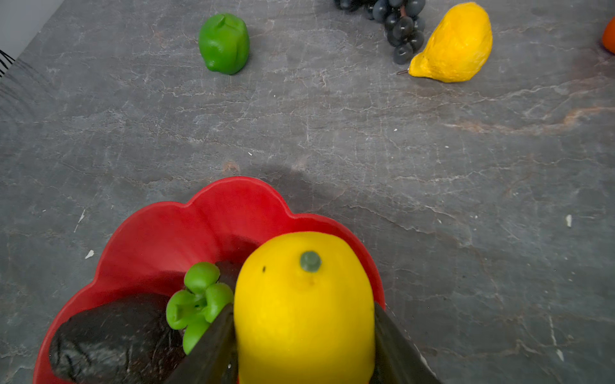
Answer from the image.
Query: Pixel (251, 354) closer than 10 cm to the lens? Return a boolean.
Result: True
Query: Pixel (66, 190) closer than 21 cm to the lens? Return a boolean.
Result: False
Query: Pixel (293, 338) closer than 3 cm to the lens? Return a boolean.
Result: False
Query: Pixel (538, 159) closer than 40 cm to the lens? Return a boolean.
Result: True
Query: Pixel (442, 122) closer than 38 cm to the lens? Return a boolean.
Result: True
Query: Pixel (139, 351) closer than 9 cm to the lens? Return a boolean.
Result: False
Query: Estimate the camera's range to pixel (409, 348).
Result: About 6.6 cm
